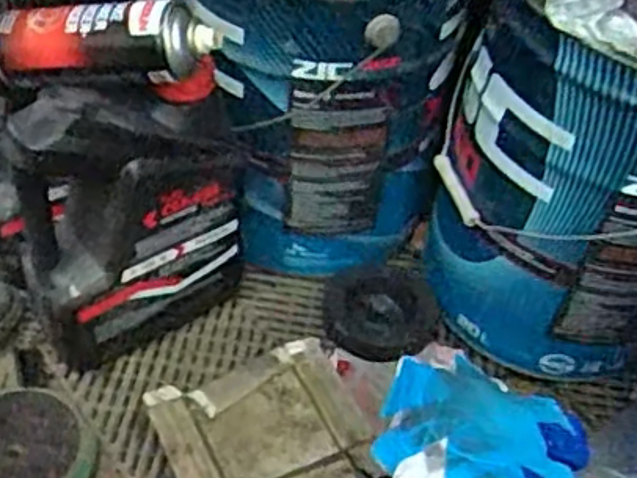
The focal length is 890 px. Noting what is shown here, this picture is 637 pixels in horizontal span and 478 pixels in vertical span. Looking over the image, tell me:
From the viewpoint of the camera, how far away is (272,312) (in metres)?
0.95

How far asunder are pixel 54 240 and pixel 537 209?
430 millimetres

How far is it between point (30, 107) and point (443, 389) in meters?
0.40

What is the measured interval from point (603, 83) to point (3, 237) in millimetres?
591

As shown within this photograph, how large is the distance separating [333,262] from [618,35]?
1.329ft

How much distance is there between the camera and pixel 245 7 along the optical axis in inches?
30.60

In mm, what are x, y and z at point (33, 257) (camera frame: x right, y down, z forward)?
(-263, 17, 818)

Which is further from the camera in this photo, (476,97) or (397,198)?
(397,198)

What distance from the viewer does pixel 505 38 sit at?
2.427 feet

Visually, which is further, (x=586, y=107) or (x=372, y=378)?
(x=372, y=378)

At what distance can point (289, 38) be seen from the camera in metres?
0.78

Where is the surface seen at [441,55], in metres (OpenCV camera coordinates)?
(0.116, -0.173, 0.838)

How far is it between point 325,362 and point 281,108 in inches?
10.06

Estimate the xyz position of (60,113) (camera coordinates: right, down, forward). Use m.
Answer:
(-0.211, -0.102, 0.722)

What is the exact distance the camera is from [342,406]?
85.2cm

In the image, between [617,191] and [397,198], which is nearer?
[617,191]

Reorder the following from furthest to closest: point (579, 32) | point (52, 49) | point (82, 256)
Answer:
1. point (82, 256)
2. point (52, 49)
3. point (579, 32)

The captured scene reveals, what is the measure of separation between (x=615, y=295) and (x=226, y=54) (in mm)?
414

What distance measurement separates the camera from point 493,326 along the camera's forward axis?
88.3 cm

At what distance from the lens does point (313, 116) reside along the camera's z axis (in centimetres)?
82.9

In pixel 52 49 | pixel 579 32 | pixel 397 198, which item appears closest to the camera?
pixel 579 32

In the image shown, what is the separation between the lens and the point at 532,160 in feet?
2.42

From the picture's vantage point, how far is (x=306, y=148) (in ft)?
2.82
